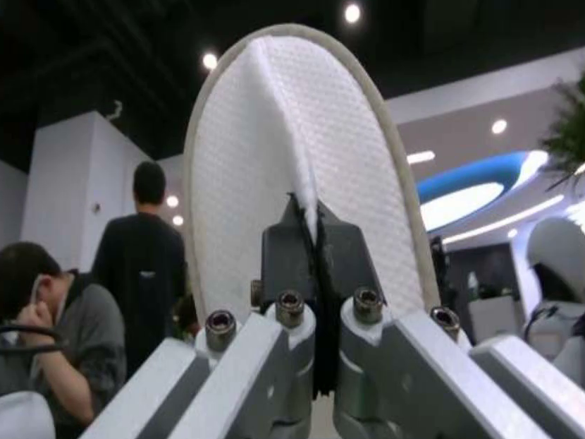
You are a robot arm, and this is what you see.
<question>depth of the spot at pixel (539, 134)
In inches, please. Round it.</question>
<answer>162 inches.</answer>
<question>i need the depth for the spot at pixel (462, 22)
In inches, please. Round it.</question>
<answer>134 inches.</answer>
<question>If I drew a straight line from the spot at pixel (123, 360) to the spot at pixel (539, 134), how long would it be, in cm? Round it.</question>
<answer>467 centimetres.</answer>
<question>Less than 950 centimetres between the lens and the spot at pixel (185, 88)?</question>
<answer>Yes.</answer>
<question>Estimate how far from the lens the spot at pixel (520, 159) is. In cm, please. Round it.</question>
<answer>449 centimetres.</answer>
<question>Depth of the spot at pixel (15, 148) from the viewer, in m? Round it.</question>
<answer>3.92 metres.</answer>
